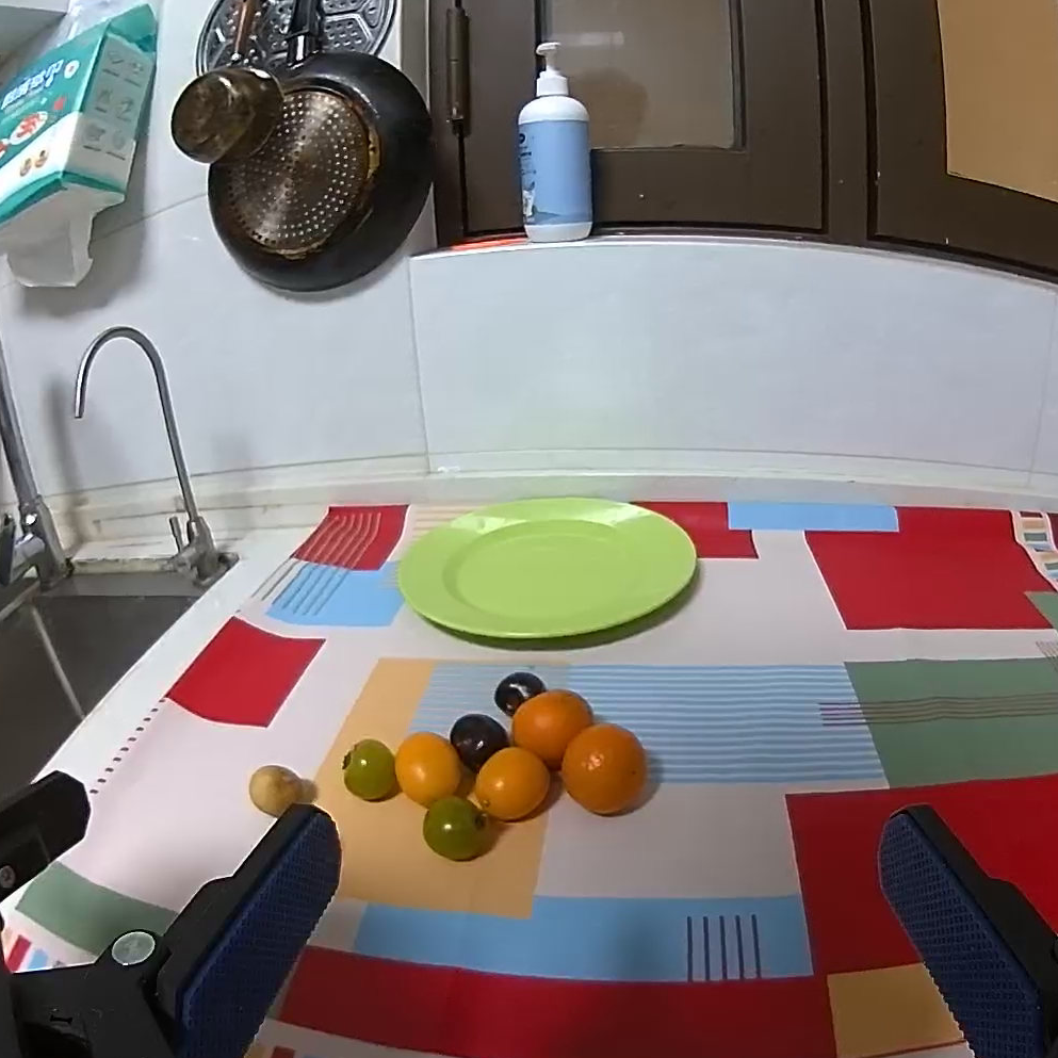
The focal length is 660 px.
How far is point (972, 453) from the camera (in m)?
0.54
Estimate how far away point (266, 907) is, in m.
0.08
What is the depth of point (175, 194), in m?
0.44
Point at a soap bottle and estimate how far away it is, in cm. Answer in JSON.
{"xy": [555, 121], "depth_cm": 42.1}
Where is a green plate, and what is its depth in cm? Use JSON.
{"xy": [525, 569], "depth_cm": 49.3}
